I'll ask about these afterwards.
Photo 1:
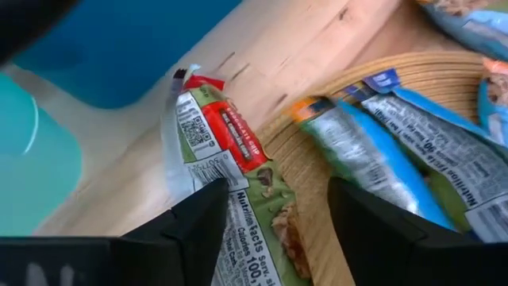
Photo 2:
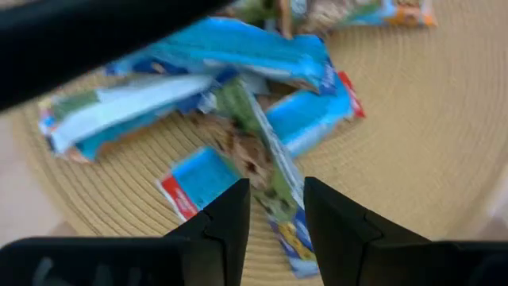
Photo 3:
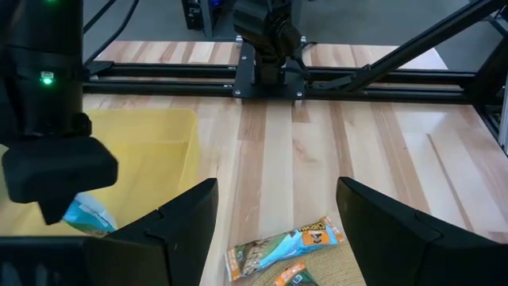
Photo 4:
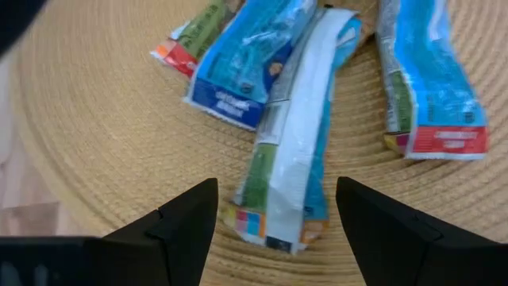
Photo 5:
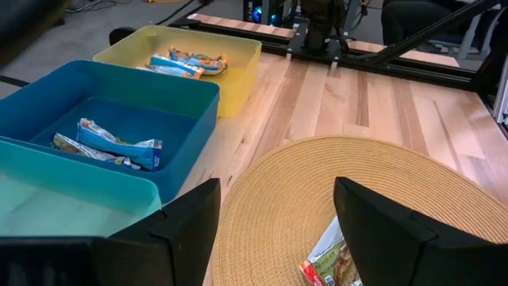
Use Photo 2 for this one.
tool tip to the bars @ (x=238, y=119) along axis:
4cm
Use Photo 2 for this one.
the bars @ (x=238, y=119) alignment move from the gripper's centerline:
Left by 2cm; up by 2cm
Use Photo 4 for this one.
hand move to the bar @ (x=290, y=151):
Right by 0cm; up by 2cm; back by 0cm
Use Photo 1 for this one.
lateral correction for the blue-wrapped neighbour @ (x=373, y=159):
Right
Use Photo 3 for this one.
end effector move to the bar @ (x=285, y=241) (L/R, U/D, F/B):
Right by 2cm; down by 14cm; forward by 14cm
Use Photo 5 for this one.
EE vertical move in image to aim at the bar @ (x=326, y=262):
Down
